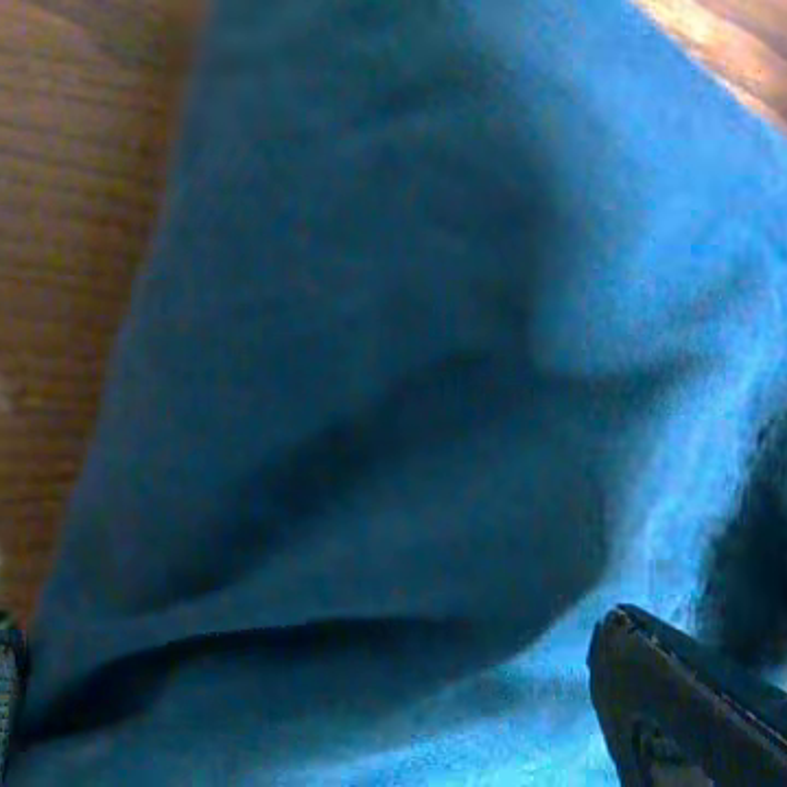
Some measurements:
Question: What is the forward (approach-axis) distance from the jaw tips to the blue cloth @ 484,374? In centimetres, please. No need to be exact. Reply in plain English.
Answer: 6 cm more.

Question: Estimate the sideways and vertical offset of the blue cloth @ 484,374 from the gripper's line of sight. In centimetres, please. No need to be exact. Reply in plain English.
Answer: Slide 3 cm to the right and 1 cm up.

